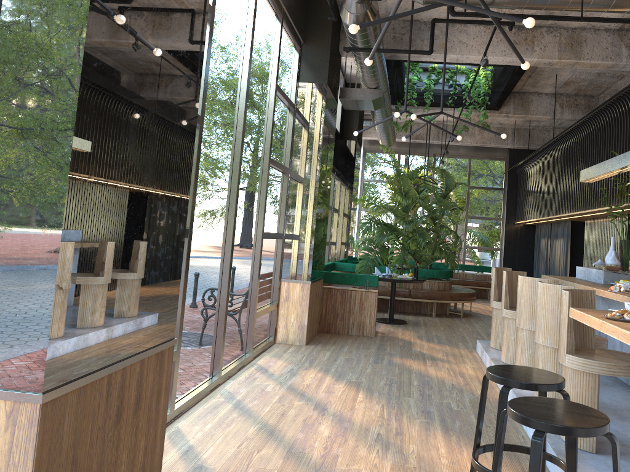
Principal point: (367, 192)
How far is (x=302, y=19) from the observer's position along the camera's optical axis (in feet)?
22.3

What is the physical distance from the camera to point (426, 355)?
662 cm

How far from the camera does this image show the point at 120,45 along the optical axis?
2130mm

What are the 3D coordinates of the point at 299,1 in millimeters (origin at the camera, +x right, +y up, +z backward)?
(-816, 2309, -6603)

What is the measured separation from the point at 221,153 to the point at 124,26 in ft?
8.04

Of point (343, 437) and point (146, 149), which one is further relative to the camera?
point (343, 437)

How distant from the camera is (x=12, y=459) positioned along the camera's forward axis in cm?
179

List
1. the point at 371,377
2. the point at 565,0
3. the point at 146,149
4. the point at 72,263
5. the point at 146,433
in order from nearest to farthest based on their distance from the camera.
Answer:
the point at 72,263 → the point at 146,149 → the point at 146,433 → the point at 565,0 → the point at 371,377

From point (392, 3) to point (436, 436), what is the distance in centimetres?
535

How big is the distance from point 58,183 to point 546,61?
6900 mm

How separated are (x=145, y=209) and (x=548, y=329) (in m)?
3.16

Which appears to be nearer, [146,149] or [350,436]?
[146,149]

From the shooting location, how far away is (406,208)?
1115 cm

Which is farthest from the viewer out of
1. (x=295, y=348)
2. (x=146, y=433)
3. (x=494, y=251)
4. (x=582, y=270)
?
(x=494, y=251)

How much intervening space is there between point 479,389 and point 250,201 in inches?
114

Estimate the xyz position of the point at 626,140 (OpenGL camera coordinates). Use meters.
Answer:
(3.48, 0.70, -7.32)

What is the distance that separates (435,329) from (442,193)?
3.41 meters

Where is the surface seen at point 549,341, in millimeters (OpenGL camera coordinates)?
(1413, -1153, -4221)

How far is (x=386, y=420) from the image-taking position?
164 inches

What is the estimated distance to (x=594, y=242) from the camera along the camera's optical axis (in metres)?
9.76

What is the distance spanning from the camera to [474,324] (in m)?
9.48

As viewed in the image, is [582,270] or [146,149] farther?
[582,270]

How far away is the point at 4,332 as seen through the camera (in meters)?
1.83
